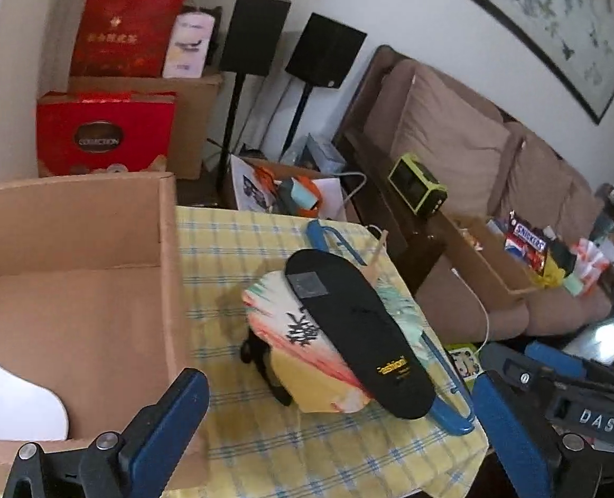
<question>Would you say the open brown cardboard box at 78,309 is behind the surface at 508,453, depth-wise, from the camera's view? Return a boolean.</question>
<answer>True</answer>
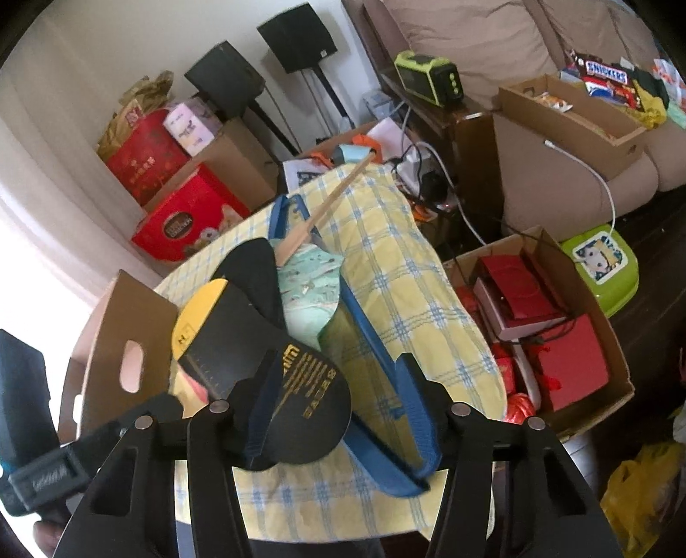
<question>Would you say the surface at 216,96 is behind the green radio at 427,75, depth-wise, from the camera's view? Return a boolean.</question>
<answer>True</answer>
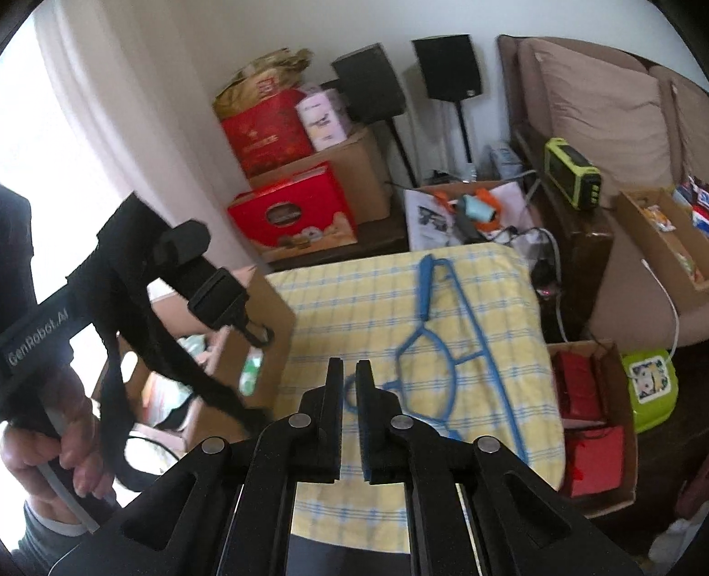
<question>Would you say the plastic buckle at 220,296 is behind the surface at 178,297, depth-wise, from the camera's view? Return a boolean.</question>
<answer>False</answer>
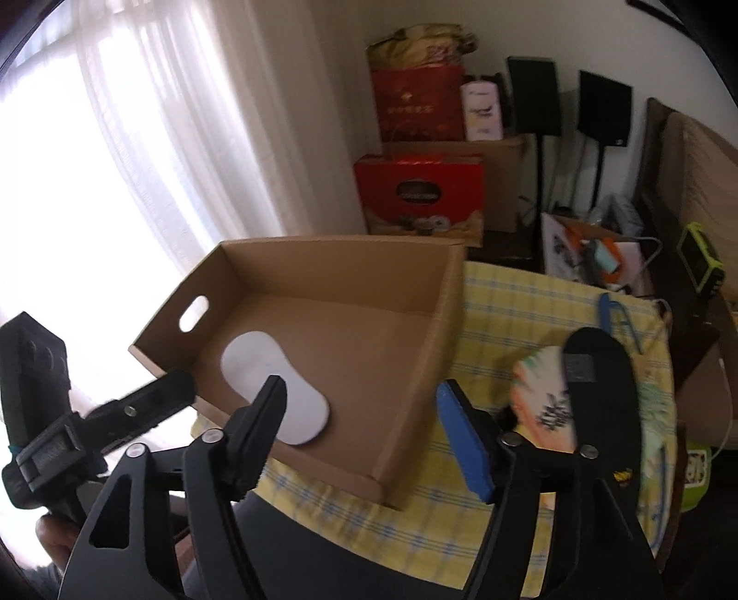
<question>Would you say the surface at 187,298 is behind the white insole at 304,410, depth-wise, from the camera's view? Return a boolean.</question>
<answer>True</answer>
